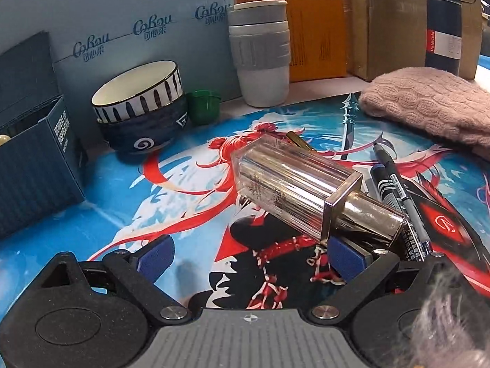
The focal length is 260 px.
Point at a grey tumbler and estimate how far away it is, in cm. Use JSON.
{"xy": [260, 53], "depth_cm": 29.9}
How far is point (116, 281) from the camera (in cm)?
7.3
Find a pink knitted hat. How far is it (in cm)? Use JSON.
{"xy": [449, 112], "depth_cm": 21.2}
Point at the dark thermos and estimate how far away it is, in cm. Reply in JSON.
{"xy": [444, 18], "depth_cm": 25.8}
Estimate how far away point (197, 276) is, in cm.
15.1
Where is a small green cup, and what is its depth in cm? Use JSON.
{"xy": [203, 105], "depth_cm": 30.5}
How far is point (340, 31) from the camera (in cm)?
39.8
